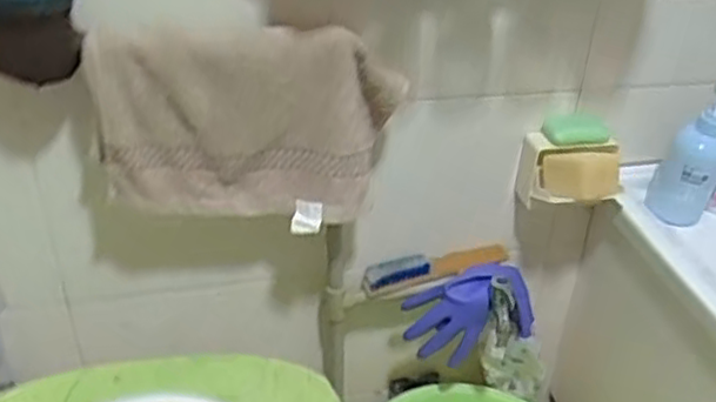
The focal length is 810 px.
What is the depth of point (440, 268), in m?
1.118
